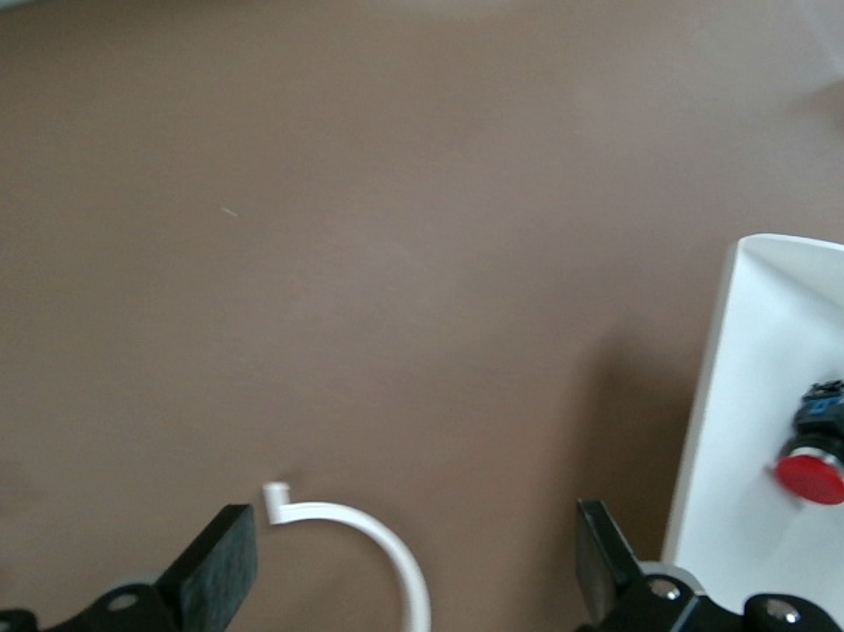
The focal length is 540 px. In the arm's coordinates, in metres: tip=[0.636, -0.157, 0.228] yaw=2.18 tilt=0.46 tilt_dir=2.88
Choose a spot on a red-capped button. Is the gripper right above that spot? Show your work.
Red-capped button: at (804, 474)
Spot straight below the gripper: (321, 464)
Error right in the image ≈ 0.276 m
Error up in the image ≈ -0.011 m
Image right, in the arm's axes = (cos(yaw), sin(yaw)) = (cos(2.18), sin(2.18)) = (-0.572, 0.820)
Image up, in the arm's axes = (-sin(yaw), cos(yaw)) = (-0.820, -0.572)
Move = error right * image right + error up * image up = 0.276 * (-0.572, 0.820) + (-0.011) * (-0.820, -0.572) = (-0.149, 0.233) m
New position = tip + move = (0.636, -0.157) + (-0.149, 0.233) = (0.487, 0.076) m
Distance to move = sqrt((-0.149)^2 + 0.233^2) = 0.277 m
Lined up (within 0.02 m)? 0.277 >= 0.02, so no
